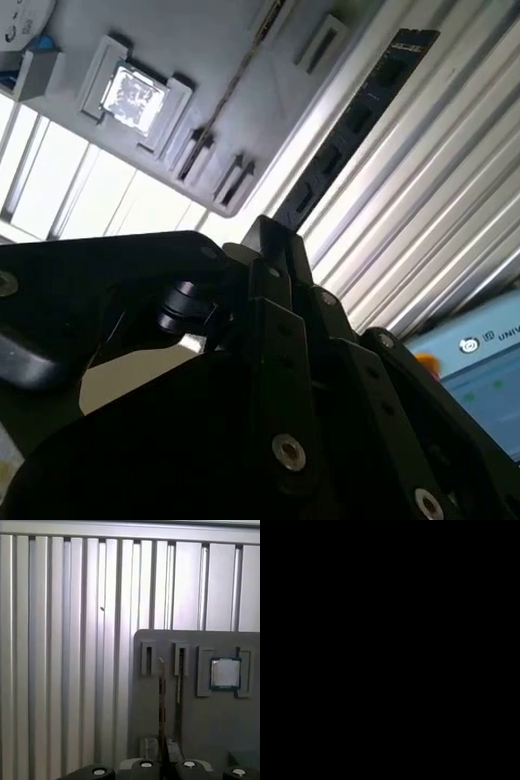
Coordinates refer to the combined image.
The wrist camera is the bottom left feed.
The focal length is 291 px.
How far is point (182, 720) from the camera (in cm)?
34.0
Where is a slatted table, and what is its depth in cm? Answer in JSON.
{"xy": [51, 631], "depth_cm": 33.7}
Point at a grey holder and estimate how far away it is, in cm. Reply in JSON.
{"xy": [212, 728], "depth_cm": 34.3}
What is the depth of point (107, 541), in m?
0.33
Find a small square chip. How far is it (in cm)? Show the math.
Location: (225, 674)
Edge pixels: (225, 658), (225, 688)
Size in pixels = 688 - 658 = 30 px
True size ≈ 3.4 cm
Depth = focal length · true size / size in pixels = 291 · 3.4 / 30 = 33.0 cm
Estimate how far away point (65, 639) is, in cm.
33.9
